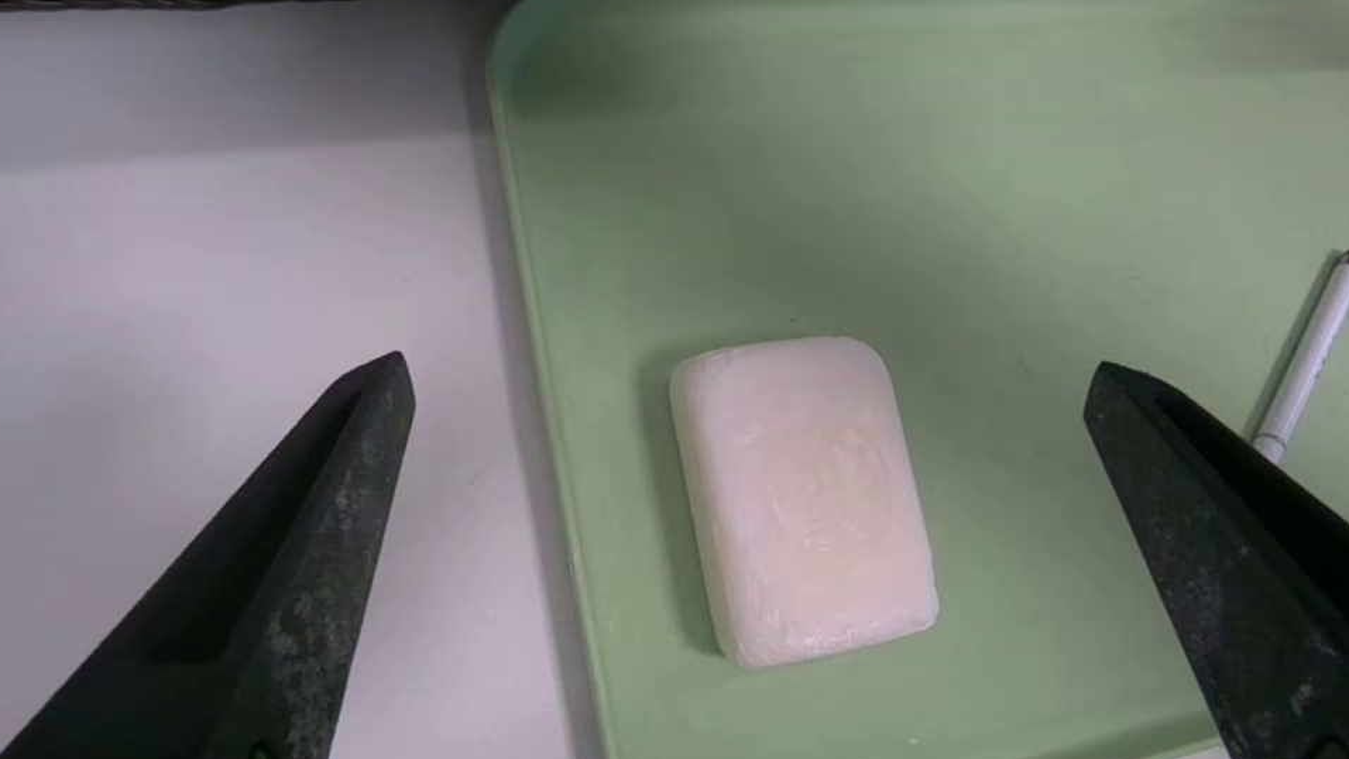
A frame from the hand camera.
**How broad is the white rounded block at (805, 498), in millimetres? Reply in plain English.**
Width-wise, the white rounded block at (805, 498) comes in at 62 millimetres.

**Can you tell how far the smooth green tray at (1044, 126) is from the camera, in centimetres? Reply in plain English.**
The camera sees the smooth green tray at (1044, 126) at a depth of 32.4 centimetres.

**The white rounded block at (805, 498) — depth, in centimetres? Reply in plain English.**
The distance between the lens and the white rounded block at (805, 498) is 24.3 centimetres.

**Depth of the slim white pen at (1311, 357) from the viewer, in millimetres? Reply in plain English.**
The distance between the lens and the slim white pen at (1311, 357) is 314 millimetres.

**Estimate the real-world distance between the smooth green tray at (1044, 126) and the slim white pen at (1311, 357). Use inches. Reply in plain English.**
The distance from the smooth green tray at (1044, 126) to the slim white pen at (1311, 357) is 4.8 inches.

